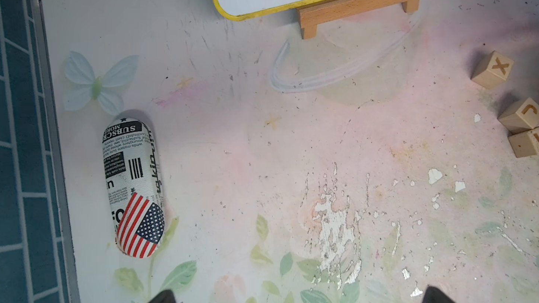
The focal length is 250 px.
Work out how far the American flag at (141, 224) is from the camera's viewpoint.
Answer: It's about 29.4 centimeters away.
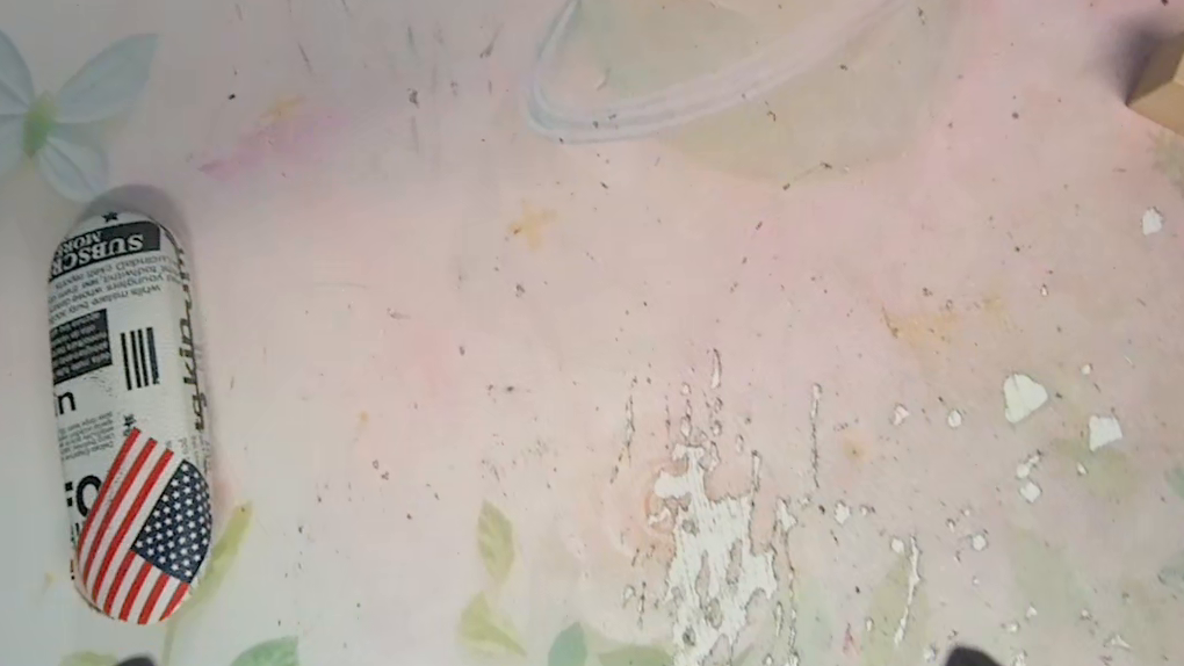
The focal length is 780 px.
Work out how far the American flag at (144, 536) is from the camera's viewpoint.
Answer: It's about 31.4 centimeters away.
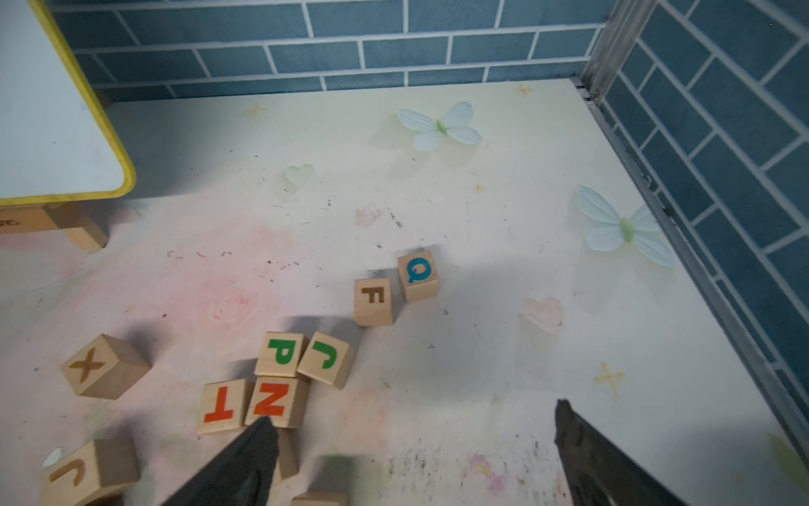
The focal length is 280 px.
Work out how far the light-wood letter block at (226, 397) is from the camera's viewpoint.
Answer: It's about 19.5 centimeters away.
